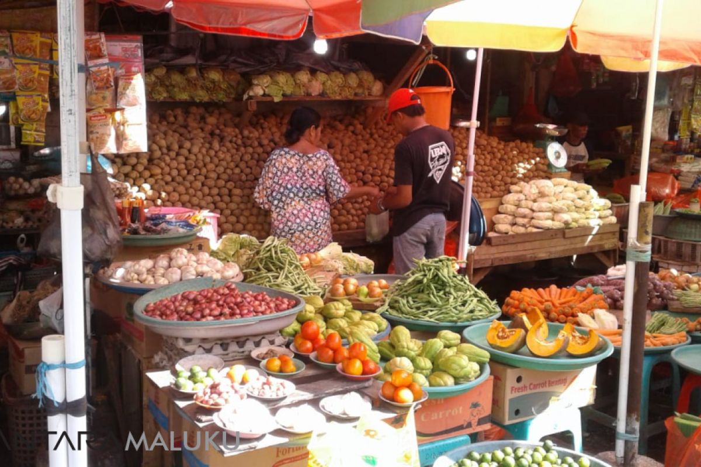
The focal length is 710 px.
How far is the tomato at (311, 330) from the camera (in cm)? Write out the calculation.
Edge pixels: (310, 320), (310, 340)
Actual size ≈ 9.5 cm
Size in the image = 340 − 320 = 20 px
Depth = focal length × actual size / size in the image = 710 × 9.5 / 20 = 337.2 cm
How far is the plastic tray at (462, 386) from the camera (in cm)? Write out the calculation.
Edge pixels: (428, 396), (490, 372)
Actual size ≈ 28.2 cm
Size in the image = √((490 − 428)² + (396 − 372)²) = 66 px
Depth = focal length × actual size / size in the image = 710 × 28.2 / 66 = 303.4 cm
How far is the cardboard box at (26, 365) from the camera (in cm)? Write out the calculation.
Edge pixels: (24, 340), (24, 394)
Actual size ≈ 30.3 cm
Size in the image = 394 − 340 = 54 px
Depth = focal length × actual size / size in the image = 710 × 30.3 / 54 = 398.4 cm
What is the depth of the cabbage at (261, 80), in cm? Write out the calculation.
Edge pixels: (251, 80), (271, 80)
Actual size ≈ 18.1 cm
Size in the image = 271 − 251 = 20 px
Depth = focal length × actual size / size in the image = 710 × 18.1 / 20 = 642.6 cm
